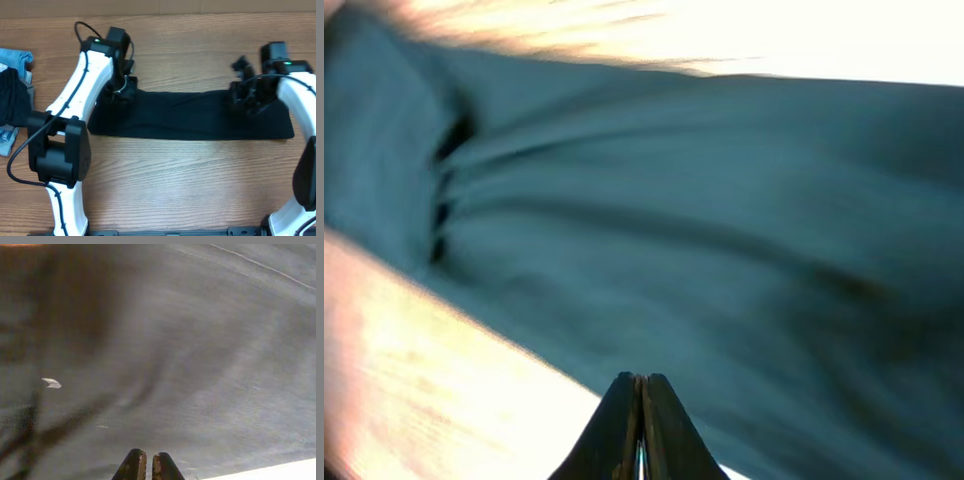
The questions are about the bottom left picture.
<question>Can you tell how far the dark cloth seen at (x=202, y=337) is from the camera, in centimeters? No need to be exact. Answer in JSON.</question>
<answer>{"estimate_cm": 14}</answer>
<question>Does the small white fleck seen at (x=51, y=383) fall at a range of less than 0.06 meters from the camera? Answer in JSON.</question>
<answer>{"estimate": false}</answer>
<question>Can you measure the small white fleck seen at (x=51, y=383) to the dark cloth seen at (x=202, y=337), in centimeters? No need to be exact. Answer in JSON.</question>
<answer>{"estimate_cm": 8}</answer>
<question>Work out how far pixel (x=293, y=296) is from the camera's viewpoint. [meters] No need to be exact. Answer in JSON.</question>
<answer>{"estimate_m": 0.15}</answer>
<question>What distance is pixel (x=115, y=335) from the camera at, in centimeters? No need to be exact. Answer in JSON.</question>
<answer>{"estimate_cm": 13}</answer>
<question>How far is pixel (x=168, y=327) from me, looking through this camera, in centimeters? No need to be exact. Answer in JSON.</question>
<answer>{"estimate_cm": 14}</answer>
